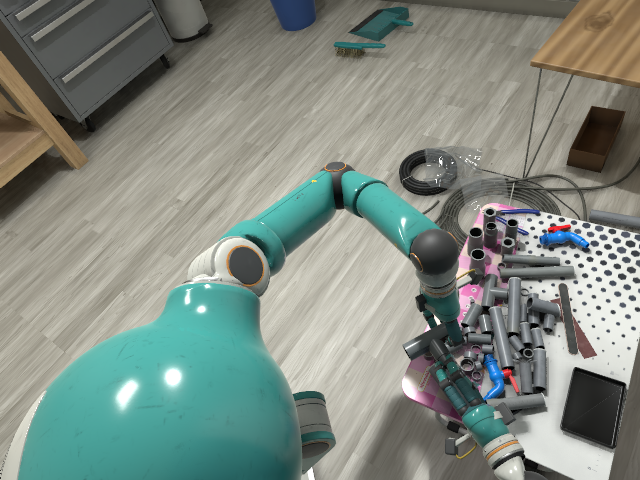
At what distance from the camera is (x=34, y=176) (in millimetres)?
2385

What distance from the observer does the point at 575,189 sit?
1.59 m

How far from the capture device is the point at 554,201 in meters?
1.60

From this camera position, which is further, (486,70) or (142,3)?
(142,3)

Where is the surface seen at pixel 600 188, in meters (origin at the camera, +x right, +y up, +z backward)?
(0.919, 0.169, -1.584)

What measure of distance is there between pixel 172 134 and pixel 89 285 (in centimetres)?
86.0

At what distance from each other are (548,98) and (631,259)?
1.00m

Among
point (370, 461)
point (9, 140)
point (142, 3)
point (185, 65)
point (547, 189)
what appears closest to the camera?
point (370, 461)

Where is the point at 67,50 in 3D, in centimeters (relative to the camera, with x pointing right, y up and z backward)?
(-114.8, 86.2, -219.9)

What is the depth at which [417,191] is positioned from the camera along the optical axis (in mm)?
1732

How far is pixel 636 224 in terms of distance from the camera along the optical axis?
1.45m

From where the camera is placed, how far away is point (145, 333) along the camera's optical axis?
0.61 m

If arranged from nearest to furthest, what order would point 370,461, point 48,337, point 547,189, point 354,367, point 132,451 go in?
point 132,451 < point 370,461 < point 354,367 < point 547,189 < point 48,337

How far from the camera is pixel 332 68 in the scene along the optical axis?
237.6 cm

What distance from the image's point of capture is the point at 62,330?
173.8 cm

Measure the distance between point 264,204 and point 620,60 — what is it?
1.24 metres

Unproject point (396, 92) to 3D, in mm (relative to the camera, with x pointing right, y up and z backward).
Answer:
(340, 655, -2146)

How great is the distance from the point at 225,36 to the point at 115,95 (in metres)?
0.72

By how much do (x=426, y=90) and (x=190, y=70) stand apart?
1345mm

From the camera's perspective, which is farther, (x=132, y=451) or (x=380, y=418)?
(x=380, y=418)

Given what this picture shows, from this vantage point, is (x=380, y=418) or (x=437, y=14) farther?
(x=437, y=14)

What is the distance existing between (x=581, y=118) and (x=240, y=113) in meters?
1.46

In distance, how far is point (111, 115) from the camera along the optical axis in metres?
2.58
